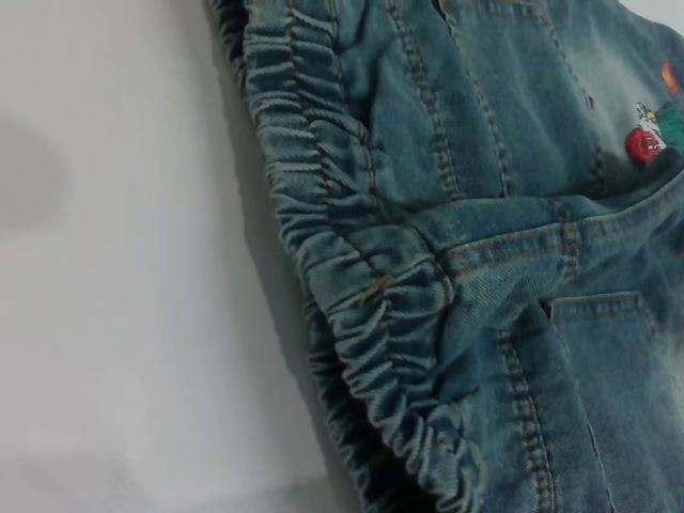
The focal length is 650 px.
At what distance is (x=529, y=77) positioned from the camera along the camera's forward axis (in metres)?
0.349

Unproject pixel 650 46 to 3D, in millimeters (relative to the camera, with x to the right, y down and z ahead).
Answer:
(237, -163, 499)

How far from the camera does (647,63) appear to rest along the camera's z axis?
0.484 metres

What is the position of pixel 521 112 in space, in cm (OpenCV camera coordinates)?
(9.2, -7.5, 33.0)

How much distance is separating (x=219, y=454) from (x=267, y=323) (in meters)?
0.044

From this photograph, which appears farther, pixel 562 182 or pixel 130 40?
pixel 562 182

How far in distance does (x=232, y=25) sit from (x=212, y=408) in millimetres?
133

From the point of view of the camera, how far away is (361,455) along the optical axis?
20.3cm

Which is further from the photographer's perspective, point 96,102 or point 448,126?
point 448,126

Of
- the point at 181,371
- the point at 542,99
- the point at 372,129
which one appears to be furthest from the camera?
the point at 542,99

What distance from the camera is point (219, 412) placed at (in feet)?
0.626

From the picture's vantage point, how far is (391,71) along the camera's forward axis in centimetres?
27.1

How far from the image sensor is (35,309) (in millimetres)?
167

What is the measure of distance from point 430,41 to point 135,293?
0.595ft

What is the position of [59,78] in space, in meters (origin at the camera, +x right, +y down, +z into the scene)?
(-0.079, -0.052, 0.188)

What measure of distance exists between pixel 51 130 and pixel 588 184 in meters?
0.276

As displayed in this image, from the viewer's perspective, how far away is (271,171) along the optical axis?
8.61 inches

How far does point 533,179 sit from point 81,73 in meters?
0.211

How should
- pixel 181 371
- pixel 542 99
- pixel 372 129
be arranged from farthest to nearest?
pixel 542 99
pixel 372 129
pixel 181 371

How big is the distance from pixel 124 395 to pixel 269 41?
0.434 feet

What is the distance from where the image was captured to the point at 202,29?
228mm

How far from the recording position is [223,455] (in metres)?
0.187

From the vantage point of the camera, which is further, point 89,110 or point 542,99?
point 542,99
